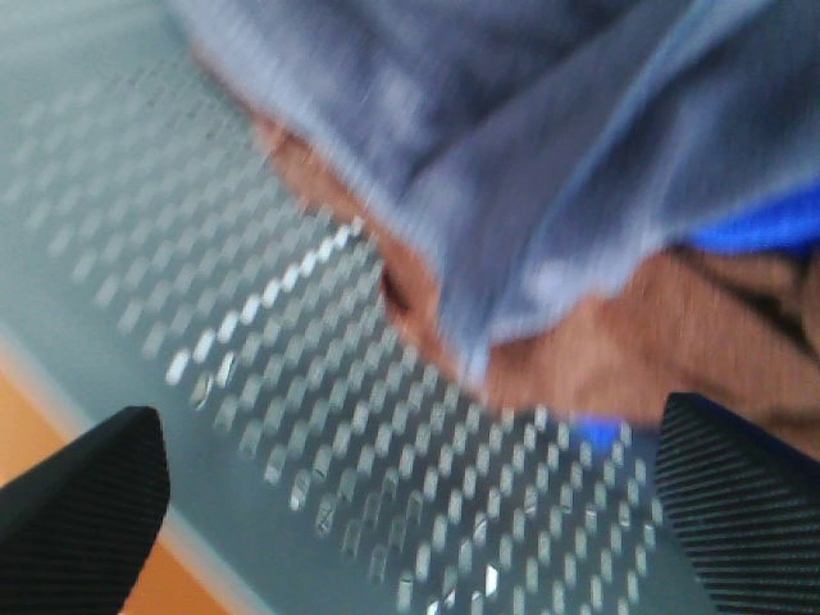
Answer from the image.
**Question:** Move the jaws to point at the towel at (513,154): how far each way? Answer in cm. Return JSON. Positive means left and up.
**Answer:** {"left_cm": -2.7, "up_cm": 4.6}

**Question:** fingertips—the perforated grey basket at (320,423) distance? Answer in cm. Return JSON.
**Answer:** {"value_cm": 10.7}

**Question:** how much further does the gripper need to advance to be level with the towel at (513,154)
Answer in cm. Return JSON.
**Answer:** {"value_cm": 5.7}

